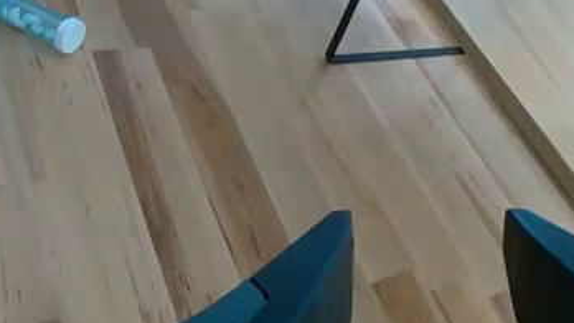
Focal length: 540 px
- The spot at (393, 206) and the spot at (559, 28): distance?
A) 8.0 in
B) 3.7 in
C) 1.7 in
- A)
- Distance of the spot at (299, 114) from the lens?
A) 9.3 in
B) 18.5 in
C) 36.7 in
D) 72.8 in
- B)
- Give the 3D distance separating the spot at (225, 12) and the spot at (299, 114).
A) 2.7 in
B) 5.2 in
- B)
